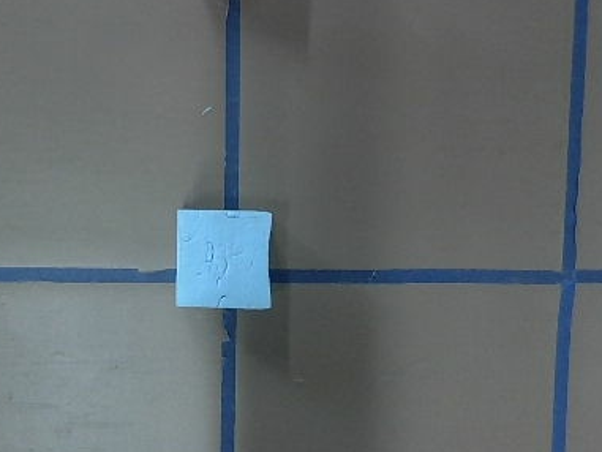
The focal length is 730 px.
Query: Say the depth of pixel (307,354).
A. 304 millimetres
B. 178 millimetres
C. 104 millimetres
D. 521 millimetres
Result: D.
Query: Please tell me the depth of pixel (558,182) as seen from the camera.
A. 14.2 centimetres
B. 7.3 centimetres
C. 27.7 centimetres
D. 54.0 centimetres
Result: D.
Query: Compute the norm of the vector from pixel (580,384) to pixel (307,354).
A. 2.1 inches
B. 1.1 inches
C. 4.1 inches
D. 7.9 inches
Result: D.
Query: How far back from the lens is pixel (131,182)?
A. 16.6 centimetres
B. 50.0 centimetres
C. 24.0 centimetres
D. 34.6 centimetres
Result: B.
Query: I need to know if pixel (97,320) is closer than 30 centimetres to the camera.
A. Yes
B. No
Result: B.
